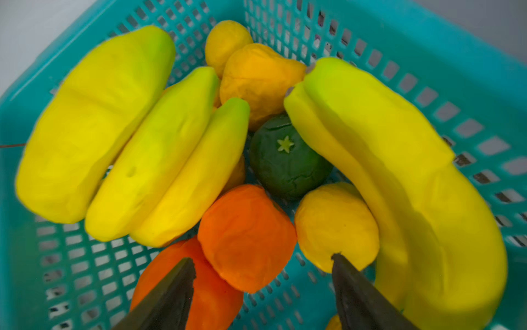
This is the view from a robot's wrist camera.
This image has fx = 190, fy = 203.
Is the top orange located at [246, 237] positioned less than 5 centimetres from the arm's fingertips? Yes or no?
Yes.

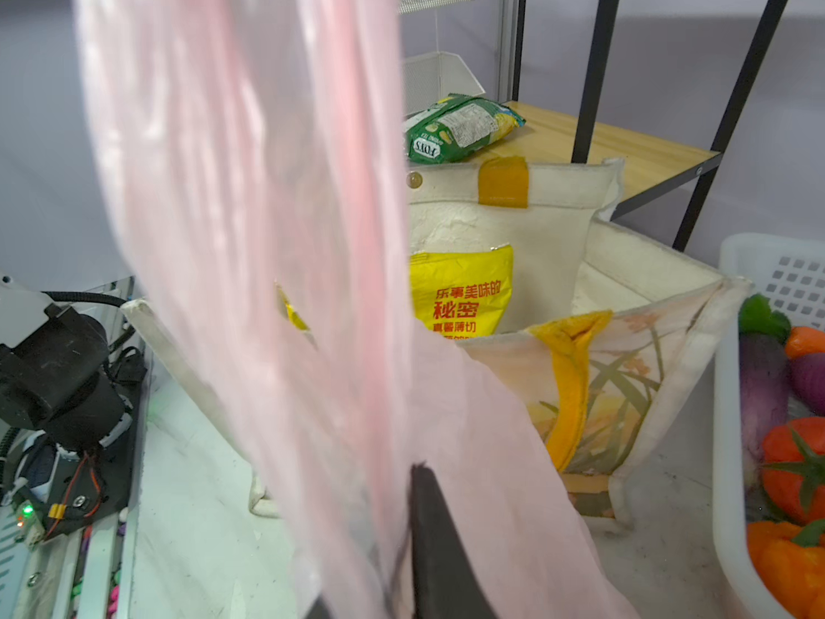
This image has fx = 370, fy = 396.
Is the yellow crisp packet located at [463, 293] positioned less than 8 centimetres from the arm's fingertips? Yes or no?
No.

